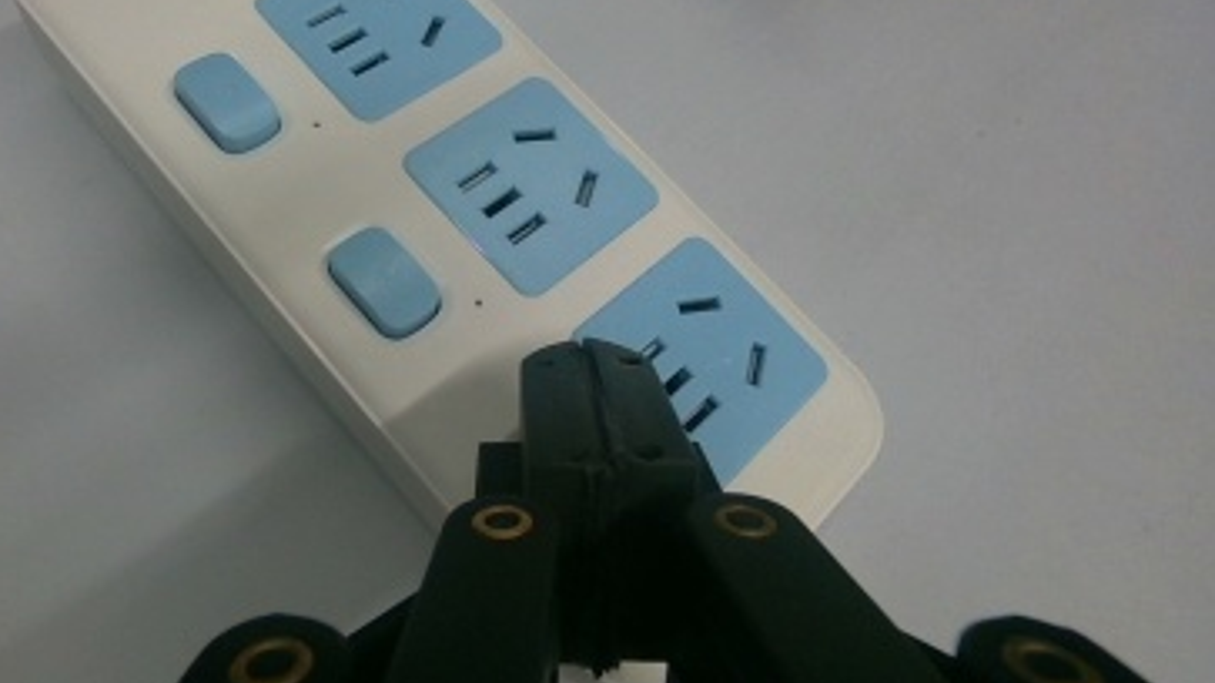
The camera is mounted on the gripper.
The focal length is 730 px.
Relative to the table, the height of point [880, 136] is 0 cm.
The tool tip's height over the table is 3 cm.
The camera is 14 cm above the table.
